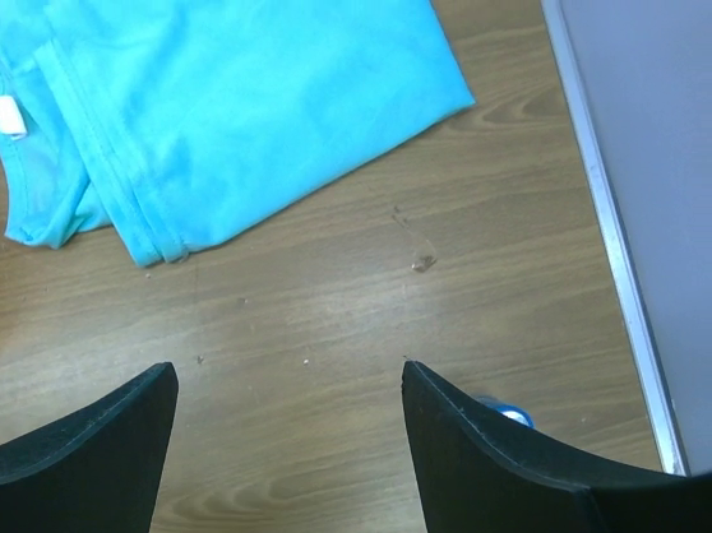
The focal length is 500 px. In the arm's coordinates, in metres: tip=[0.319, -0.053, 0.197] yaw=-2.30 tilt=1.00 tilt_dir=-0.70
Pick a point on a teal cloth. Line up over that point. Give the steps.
Teal cloth: at (183, 117)
Where the gripper would land: (313, 374)
Offset right in the image ≈ -0.085 m
Offset up in the image ≈ 0.173 m
Image right, in the arm's axes = (cos(yaw), sin(yaw)) = (cos(-2.30), sin(-2.30)) = (-0.666, -0.746)
Image up, in the arm's axes = (-sin(yaw), cos(yaw)) = (0.746, -0.666)
Move = offset right × image right + offset up × image up = -0.085 × (-0.666, -0.746) + 0.173 × (0.746, -0.666) = (0.186, -0.052) m
Target = tip + move = (0.319, -0.053) + (0.186, -0.052) = (0.505, -0.105) m
Length of the move = √(0.186² + (-0.052)²) = 0.193 m
Already lined up (within 0.02 m)? 0.193 ≥ 0.02, so no
